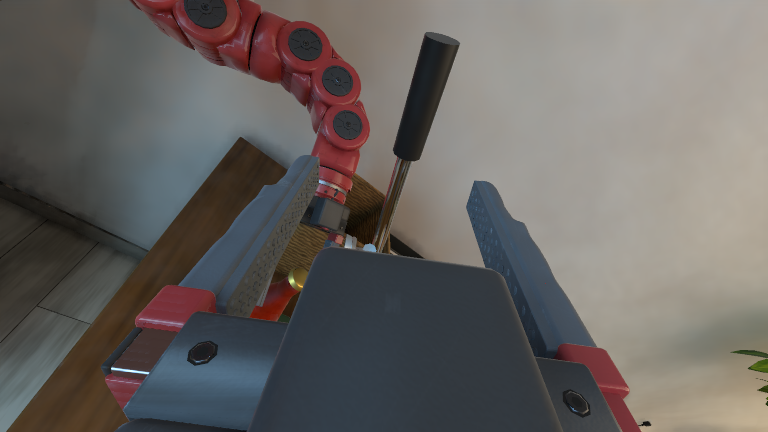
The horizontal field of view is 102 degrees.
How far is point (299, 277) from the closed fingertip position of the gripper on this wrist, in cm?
26.2

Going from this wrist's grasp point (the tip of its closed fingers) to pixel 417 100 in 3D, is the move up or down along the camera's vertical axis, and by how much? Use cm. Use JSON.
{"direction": "up", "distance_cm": 6.6}

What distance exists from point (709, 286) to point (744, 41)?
0.937 m

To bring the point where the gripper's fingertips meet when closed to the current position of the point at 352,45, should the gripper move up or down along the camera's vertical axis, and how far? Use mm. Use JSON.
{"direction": "up", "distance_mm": 346}

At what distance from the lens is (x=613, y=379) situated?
0.072 m

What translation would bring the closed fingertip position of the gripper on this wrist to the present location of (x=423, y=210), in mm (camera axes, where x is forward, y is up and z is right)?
(804, -1, 116)

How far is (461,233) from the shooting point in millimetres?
1032

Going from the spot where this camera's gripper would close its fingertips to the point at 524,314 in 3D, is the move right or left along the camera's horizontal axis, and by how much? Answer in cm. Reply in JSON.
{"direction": "right", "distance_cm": 3.6}

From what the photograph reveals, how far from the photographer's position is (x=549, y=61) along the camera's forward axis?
0.675 metres

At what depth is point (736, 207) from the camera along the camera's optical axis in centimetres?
91.5

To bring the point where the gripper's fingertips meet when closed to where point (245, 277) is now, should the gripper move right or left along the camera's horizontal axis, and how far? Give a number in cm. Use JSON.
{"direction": "left", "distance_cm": 4.4}

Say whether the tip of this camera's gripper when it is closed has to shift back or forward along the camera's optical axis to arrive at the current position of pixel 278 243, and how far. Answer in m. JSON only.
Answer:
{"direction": "back", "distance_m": 0.056}

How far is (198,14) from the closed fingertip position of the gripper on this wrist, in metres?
0.354

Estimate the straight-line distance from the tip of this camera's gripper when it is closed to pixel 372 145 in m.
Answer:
0.683

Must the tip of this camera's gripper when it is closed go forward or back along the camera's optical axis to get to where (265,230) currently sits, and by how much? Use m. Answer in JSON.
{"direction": "back", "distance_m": 0.063}

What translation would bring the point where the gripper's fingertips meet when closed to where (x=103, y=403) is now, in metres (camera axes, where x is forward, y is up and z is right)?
(0.219, -0.248, -0.351)

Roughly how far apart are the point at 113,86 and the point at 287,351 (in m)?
1.011

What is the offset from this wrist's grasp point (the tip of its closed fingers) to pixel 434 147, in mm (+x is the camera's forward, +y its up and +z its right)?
(657, 162, 127)

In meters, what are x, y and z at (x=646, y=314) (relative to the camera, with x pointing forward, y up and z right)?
(1.301, -0.408, 1.086)

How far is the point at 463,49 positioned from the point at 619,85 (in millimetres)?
364
